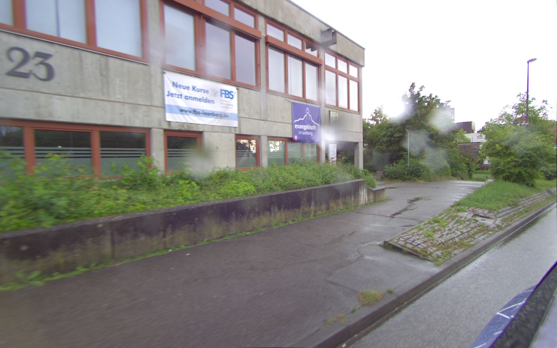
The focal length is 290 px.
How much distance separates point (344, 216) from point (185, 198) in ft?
13.9

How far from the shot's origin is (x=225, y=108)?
863 cm

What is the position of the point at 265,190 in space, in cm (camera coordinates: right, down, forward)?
(-21, 45, 685)

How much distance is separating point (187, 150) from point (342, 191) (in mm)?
4727

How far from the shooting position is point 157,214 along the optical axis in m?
4.44

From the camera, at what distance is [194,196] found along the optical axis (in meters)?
5.51

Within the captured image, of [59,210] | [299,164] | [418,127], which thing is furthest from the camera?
[418,127]

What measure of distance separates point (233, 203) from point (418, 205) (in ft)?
23.6

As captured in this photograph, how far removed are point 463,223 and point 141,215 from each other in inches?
275

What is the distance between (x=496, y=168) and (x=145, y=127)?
20052 mm

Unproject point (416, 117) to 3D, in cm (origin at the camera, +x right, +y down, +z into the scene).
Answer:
(1267, -462, 2571)

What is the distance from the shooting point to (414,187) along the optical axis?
1566cm

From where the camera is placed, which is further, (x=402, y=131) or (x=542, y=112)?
(x=542, y=112)

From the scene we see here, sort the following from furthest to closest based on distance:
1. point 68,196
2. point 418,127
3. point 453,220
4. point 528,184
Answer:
1. point 418,127
2. point 528,184
3. point 453,220
4. point 68,196

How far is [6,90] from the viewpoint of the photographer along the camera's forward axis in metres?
5.03

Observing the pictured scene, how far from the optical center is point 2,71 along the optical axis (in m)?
5.00

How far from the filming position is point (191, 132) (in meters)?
7.88

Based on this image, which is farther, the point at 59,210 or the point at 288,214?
the point at 288,214

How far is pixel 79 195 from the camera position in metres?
4.60

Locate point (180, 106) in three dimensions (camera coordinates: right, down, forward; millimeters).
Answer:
(-2463, -1599, 7497)

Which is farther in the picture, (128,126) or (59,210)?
(128,126)

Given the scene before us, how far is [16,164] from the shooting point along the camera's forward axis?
446 cm

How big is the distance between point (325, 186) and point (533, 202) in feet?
34.1
